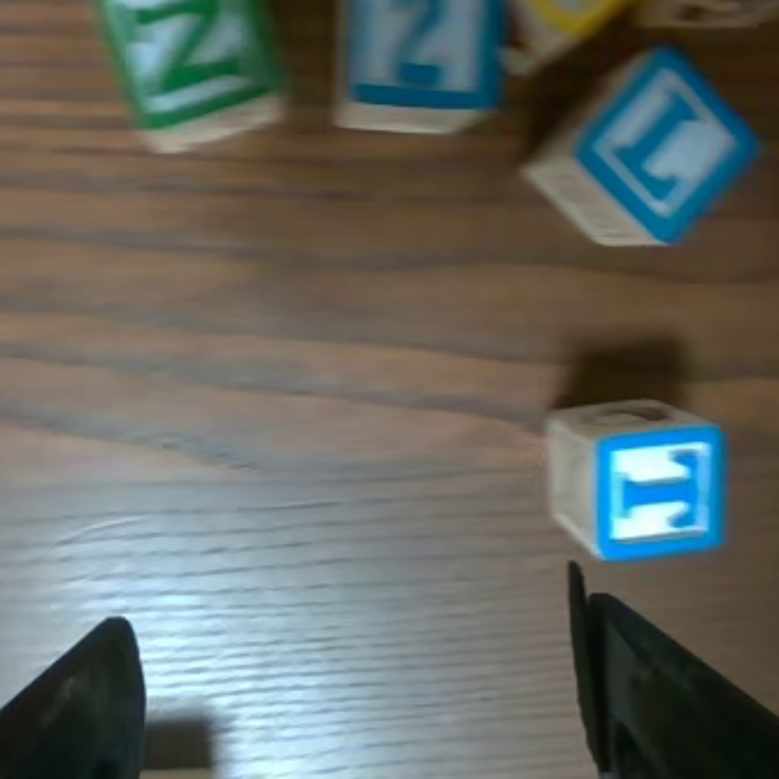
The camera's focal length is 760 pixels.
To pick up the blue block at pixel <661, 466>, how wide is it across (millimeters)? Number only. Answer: 31
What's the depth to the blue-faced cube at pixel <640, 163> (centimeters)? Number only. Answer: 15.8
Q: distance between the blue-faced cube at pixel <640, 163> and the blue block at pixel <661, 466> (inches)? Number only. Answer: 2.6
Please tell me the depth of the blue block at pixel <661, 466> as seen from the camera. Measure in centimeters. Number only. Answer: 17.1
